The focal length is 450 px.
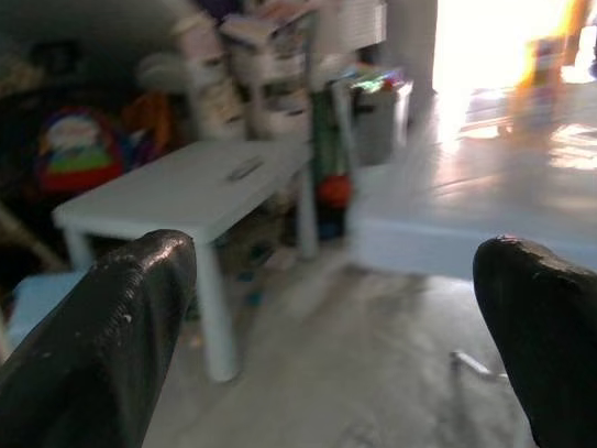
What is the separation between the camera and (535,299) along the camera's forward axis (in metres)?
0.075

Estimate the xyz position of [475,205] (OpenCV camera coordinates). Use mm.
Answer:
(143, -15, 353)

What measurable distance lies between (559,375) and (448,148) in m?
0.463

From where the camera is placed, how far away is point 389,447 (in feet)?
3.000

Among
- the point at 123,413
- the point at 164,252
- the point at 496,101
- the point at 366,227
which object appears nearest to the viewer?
the point at 123,413

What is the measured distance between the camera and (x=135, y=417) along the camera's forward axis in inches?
2.74

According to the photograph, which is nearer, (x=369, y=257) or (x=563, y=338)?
(x=563, y=338)

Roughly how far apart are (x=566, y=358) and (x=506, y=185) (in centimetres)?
35.7

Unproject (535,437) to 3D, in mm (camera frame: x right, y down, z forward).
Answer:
(43, 38, 77)

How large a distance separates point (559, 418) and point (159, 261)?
0.074 meters

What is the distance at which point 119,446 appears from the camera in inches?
2.54

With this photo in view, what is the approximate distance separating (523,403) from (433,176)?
1.173 feet

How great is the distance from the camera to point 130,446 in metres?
0.068

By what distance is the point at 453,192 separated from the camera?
380 mm

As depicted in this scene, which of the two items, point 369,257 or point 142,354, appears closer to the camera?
point 142,354

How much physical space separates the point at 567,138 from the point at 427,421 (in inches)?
27.87

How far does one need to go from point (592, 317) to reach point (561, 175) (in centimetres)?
39.9

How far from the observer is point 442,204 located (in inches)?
14.05

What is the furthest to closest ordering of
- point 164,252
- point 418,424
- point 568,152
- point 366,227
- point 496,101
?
1. point 418,424
2. point 496,101
3. point 568,152
4. point 366,227
5. point 164,252

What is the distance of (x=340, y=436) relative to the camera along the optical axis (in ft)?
3.111

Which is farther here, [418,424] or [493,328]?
[418,424]

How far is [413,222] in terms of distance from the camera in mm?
344

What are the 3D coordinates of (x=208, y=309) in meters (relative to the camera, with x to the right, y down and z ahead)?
(-0.217, 0.207, 1.059)
